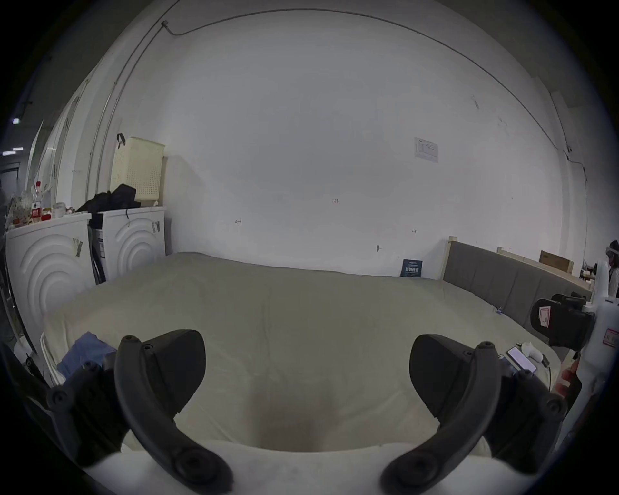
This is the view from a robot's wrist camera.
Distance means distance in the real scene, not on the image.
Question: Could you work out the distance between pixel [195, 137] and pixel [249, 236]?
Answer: 91.2 centimetres

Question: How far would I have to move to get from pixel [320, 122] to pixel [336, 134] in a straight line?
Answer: 13.7 centimetres

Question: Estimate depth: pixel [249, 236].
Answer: 120.2 centimetres

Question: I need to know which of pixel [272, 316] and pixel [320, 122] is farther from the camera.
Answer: Pixel [320, 122]

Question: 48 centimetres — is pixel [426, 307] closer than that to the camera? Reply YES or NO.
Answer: NO

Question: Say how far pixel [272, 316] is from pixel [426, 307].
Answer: 69.1 centimetres

